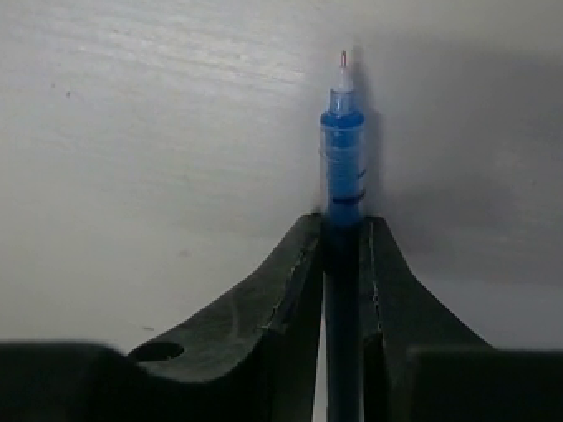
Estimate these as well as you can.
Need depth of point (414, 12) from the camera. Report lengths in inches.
4.5in
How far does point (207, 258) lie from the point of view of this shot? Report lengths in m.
0.155m
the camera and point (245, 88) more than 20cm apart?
no
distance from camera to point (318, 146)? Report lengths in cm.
13.2cm
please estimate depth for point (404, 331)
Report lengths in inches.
3.2in
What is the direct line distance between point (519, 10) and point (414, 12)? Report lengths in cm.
1.9cm
